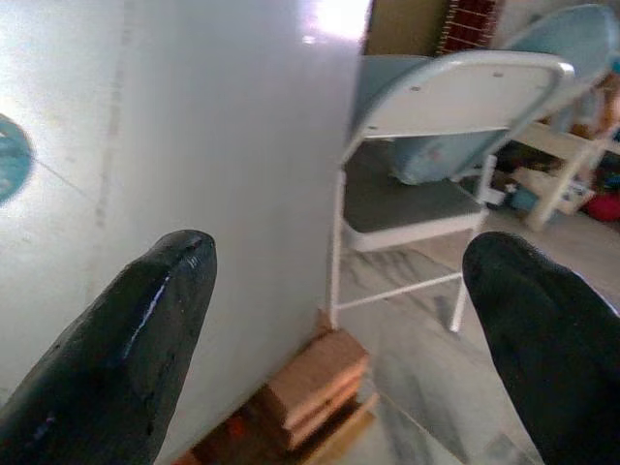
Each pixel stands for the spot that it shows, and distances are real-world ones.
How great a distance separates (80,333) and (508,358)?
82 millimetres

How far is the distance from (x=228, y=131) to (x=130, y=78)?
103 mm

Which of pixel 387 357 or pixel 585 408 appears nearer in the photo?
pixel 585 408

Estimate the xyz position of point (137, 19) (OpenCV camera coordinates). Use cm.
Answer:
(-11.0, -13.3, 25.0)

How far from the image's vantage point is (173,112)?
30.2 cm

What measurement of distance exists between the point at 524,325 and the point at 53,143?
27.6 cm

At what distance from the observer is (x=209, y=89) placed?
319 millimetres

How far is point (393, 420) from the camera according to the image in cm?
89.7

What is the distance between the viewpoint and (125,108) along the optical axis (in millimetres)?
272

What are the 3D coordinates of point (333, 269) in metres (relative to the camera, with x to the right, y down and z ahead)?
(0.045, 0.078, 0.751)

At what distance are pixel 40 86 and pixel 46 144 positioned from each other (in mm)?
35

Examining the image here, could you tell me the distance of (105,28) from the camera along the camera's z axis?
0.783 ft

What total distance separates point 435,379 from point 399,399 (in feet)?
0.390

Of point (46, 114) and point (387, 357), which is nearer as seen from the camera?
point (46, 114)

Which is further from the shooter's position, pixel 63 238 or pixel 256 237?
pixel 256 237

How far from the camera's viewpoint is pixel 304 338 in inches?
30.14

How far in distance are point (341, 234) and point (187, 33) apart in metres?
0.570

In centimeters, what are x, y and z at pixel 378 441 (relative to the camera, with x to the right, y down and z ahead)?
(14.9, 46.3, 85.9)

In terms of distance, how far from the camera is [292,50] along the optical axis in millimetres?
373

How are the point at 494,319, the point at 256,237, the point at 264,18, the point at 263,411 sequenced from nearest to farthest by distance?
the point at 494,319 → the point at 264,18 → the point at 256,237 → the point at 263,411

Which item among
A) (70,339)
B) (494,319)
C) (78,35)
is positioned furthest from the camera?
(78,35)

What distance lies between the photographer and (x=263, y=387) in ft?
2.430

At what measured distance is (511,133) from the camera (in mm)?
870
